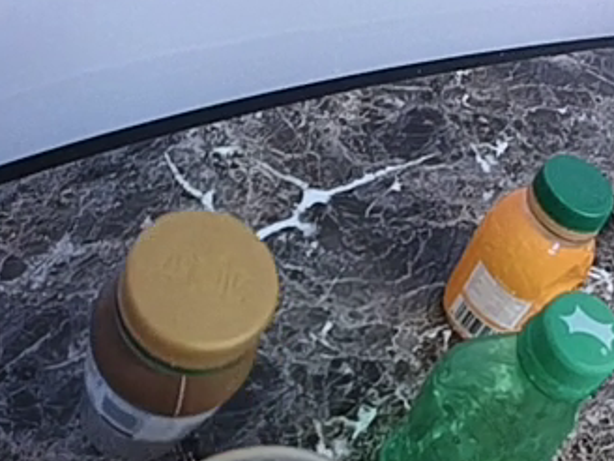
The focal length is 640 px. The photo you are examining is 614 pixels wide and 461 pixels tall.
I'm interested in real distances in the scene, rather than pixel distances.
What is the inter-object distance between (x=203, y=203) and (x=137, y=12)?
128mm

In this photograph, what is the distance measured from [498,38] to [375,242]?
294 millimetres

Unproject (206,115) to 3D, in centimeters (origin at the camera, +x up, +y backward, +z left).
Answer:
(8.5, -46.4, 7.2)

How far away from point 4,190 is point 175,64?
14.1cm

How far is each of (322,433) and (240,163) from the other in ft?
0.612

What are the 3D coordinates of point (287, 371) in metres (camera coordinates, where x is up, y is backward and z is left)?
(-0.074, -0.331, 0.010)

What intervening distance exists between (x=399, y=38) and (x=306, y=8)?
10.3cm

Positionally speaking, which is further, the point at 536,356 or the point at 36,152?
the point at 36,152

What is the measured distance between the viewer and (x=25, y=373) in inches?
12.00

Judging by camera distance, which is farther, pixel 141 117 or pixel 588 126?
pixel 588 126

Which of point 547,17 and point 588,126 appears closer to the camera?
point 588,126

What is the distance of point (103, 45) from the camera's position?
1.258ft

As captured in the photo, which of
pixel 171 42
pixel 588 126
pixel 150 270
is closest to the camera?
pixel 150 270

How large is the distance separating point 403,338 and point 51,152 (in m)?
0.262

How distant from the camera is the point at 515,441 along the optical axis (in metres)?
0.203

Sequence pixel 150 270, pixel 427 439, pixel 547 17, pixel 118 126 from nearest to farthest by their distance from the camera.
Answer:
pixel 150 270 → pixel 427 439 → pixel 118 126 → pixel 547 17

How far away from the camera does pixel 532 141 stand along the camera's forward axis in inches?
19.09

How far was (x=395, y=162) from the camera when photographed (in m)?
0.442

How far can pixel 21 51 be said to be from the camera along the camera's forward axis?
35.3 centimetres

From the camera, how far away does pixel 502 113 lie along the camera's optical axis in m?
0.500

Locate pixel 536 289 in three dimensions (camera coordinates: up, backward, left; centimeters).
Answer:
(-2.7, -30.3, -11.3)

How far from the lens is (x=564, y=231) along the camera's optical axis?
11.16 inches

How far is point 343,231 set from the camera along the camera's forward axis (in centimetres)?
39.5
